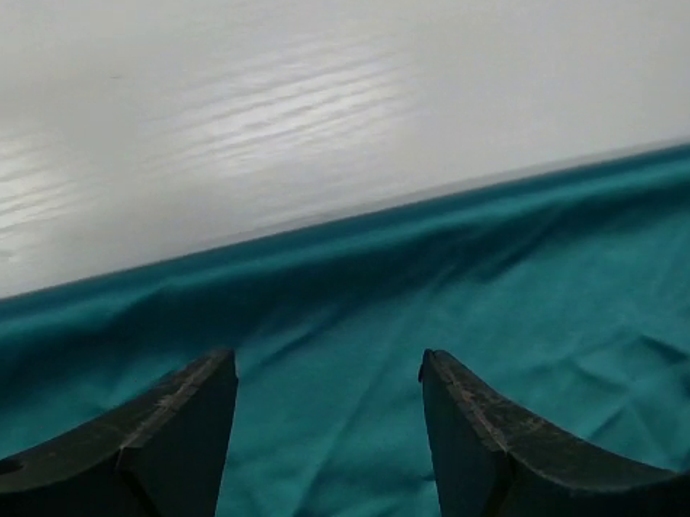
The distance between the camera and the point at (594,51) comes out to 26.1 cm.
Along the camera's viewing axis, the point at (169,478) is 9.5 cm out.
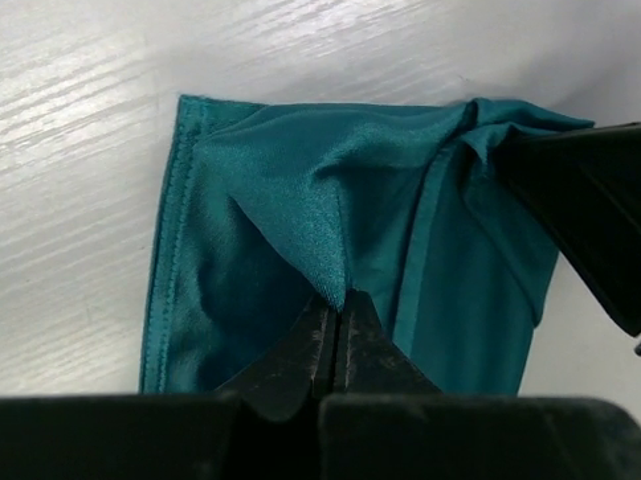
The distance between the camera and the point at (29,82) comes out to 15.8 cm.
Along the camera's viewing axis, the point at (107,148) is 16.8 cm out.
